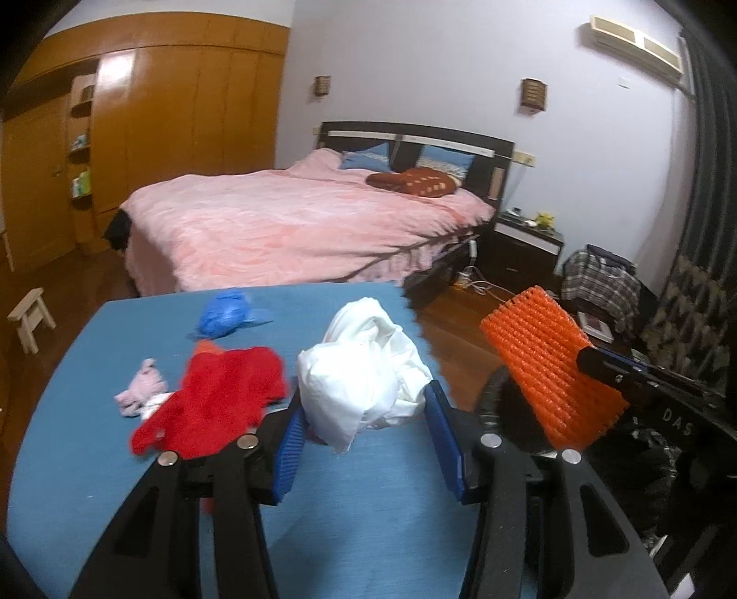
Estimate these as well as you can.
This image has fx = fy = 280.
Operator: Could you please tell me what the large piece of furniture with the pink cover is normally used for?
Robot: It is normally used for sleeping.
Operator: From the spot at (246, 193), how far is the white crumpled bag near (364, 369)?
Robot: Approx. 1.303 m.
Operator: what's the real distance the spot at (466, 354) to the red bag near (221, 396)
Robot: Approx. 1.123 m.
Operator: whether the white crumpled bag near (364, 369) is farther from the viewer than the blue table near (369, 507)
Return a boolean.
Robot: False
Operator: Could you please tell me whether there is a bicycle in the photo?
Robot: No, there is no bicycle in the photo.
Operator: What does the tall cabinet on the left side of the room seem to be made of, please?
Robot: Brown wood
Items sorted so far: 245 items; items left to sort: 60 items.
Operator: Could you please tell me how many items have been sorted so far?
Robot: 245 items
